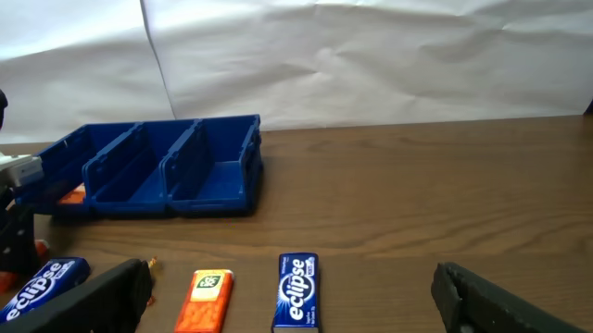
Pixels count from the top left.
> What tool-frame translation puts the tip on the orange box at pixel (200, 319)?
3.2 inches left; 6.2 inches down; 3.5 inches forward.
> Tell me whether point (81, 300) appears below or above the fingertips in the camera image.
Below.
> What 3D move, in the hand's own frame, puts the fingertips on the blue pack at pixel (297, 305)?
0.0 inches right; 5.4 inches down; 3.5 inches forward.
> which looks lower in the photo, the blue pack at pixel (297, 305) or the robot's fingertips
The blue pack at pixel (297, 305).
